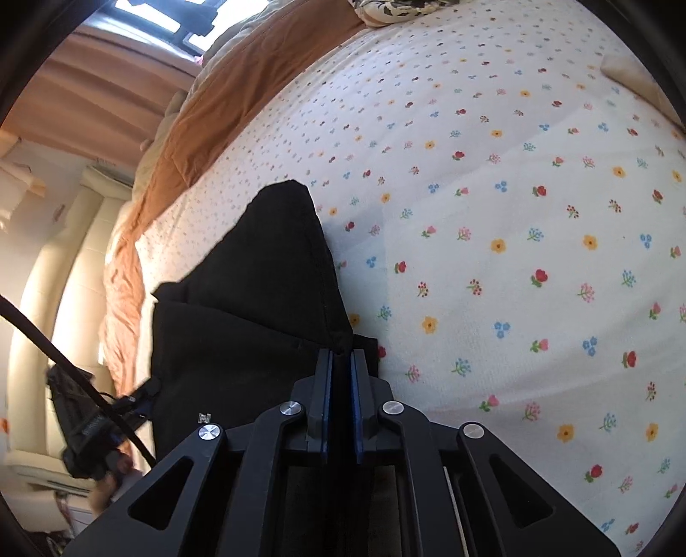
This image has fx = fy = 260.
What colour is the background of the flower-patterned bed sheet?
The background of the sheet is white.
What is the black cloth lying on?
A flower-patterned sheet
What's the 3D distance point 378,407 to point 227,447? Use centimeters. No need to be exact.
5 centimeters.
Which is at less depth: point 462,495 or point 261,369?
Point 462,495.
distance from camera to the black garment located at 257,300? Use centimeters. No need to be exact.
16 centimeters.
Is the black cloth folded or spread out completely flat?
Folded
